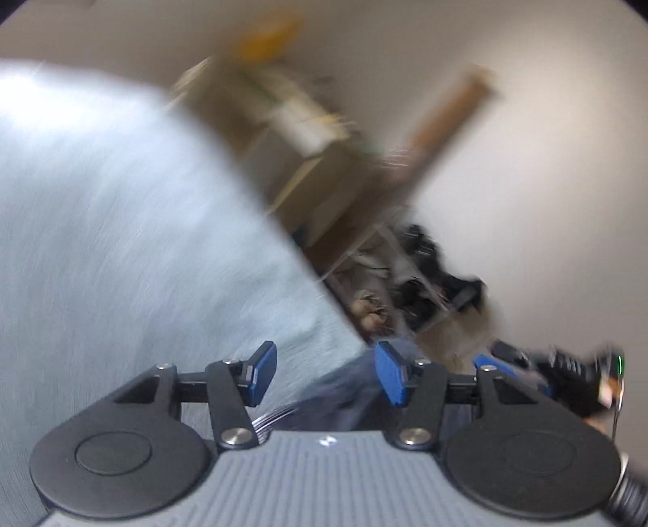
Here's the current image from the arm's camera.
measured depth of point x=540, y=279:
40.5 inches.
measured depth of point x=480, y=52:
40.6 inches.
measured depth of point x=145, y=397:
3.0 inches.
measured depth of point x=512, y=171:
41.5 inches.
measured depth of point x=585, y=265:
36.2 inches.
